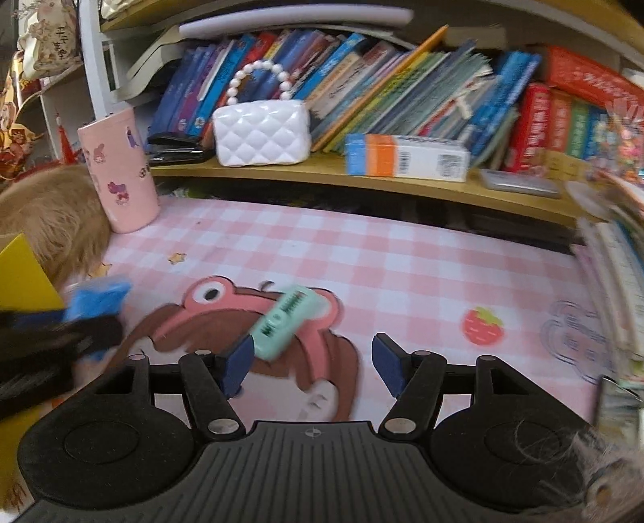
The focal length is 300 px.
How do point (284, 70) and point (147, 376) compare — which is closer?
point (147, 376)

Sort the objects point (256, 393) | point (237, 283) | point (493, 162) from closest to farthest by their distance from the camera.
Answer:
point (256, 393) < point (237, 283) < point (493, 162)

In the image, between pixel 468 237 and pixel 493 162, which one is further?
pixel 493 162

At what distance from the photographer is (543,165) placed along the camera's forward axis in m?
0.33

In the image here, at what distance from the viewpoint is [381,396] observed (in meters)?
0.18

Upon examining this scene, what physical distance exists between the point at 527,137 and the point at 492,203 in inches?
4.46

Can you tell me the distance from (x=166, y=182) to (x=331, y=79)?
0.32 m

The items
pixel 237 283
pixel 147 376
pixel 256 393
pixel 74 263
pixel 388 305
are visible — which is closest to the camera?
pixel 147 376

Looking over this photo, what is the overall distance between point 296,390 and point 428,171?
0.28 metres

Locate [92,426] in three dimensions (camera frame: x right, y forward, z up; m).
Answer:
(-0.048, 0.046, -0.035)

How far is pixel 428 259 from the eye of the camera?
283mm

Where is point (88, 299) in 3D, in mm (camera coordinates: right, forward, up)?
(-125, 135, -18)

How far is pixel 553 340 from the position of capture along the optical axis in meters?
0.19

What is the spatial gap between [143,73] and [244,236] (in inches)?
13.75

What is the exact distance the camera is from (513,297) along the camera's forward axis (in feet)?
0.77

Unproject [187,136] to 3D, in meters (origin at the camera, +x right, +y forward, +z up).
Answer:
(-0.206, 0.440, 0.219)

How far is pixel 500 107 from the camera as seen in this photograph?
0.28 meters

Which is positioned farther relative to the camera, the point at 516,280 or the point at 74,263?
the point at 74,263

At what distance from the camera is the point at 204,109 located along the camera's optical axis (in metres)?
0.42

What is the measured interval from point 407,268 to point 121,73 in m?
0.56

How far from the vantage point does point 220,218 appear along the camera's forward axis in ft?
1.21

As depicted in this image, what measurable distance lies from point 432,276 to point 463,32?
33.3 cm

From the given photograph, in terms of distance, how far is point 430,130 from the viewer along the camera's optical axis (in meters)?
0.34
